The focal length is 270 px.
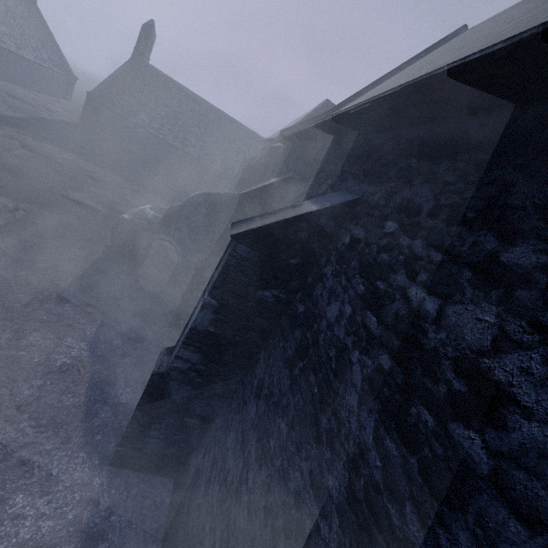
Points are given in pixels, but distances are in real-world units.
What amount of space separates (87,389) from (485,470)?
689 centimetres

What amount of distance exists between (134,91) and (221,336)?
121ft

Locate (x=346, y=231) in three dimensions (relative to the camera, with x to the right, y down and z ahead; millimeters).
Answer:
(876, -513, 3316)

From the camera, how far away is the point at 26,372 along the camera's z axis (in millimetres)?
5469

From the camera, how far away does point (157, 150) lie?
100 ft

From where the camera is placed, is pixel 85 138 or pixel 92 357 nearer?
pixel 92 357

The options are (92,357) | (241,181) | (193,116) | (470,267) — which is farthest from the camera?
(193,116)

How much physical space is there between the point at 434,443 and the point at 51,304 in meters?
8.82

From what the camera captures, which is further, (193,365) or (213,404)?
(213,404)

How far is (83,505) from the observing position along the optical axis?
426cm

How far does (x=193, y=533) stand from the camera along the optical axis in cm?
350

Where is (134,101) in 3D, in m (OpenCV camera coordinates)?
(-15.30, -18.86, 29.95)

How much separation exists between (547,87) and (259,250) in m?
2.71

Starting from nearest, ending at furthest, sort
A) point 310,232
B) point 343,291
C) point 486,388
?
1. point 486,388
2. point 343,291
3. point 310,232

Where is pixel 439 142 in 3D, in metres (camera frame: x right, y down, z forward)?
(1.49, -1.18, 2.46)

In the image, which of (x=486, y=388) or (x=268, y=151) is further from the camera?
(x=268, y=151)

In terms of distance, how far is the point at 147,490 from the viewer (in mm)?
4848

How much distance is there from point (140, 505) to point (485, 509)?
550 centimetres

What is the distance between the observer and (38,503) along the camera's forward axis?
13.2ft

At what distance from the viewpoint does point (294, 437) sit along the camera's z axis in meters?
2.50

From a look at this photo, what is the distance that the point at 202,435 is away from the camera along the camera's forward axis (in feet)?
15.8

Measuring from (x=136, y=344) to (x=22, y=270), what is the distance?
12.7ft

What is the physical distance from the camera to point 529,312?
4.32 ft
